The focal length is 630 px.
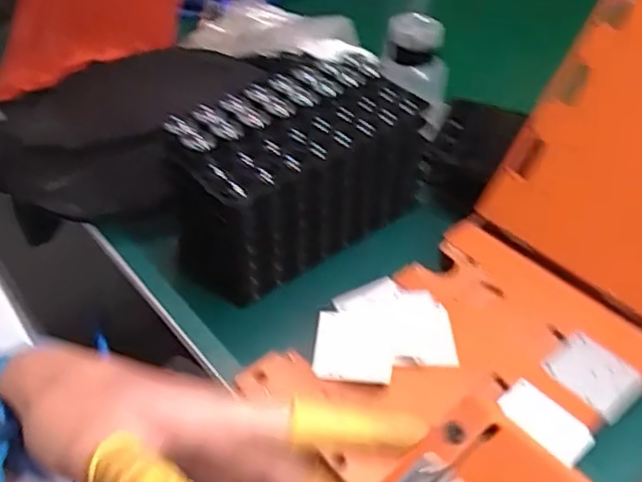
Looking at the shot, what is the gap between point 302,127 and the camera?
0.470 m

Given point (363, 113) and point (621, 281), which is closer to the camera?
point (621, 281)

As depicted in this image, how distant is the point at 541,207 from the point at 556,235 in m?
0.025

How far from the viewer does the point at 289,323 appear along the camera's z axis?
1.542 feet

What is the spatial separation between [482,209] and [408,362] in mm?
152

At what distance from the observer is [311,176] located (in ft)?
1.499

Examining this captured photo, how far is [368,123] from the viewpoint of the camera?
0.477 metres

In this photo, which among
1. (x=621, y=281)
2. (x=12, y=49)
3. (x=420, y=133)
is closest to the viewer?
(x=621, y=281)

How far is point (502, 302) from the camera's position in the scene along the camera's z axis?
445 mm

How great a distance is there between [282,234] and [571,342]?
0.215m

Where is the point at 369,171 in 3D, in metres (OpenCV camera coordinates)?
(0.038, -0.055, 0.493)

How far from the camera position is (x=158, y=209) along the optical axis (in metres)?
0.519

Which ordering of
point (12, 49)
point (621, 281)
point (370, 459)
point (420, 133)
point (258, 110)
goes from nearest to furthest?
point (370, 459)
point (621, 281)
point (258, 110)
point (420, 133)
point (12, 49)

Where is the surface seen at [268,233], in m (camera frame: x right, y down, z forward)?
(-0.038, -0.006, 0.451)

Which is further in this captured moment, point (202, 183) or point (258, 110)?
point (258, 110)

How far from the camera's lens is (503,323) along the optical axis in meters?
0.436

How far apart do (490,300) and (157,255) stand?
266mm

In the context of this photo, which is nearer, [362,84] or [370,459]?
[370,459]

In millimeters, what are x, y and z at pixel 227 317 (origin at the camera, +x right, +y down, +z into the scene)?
(-72, 59, 483)

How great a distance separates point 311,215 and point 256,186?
6.6cm

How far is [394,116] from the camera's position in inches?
18.90

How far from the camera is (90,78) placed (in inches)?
25.67

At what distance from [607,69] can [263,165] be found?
25.6cm
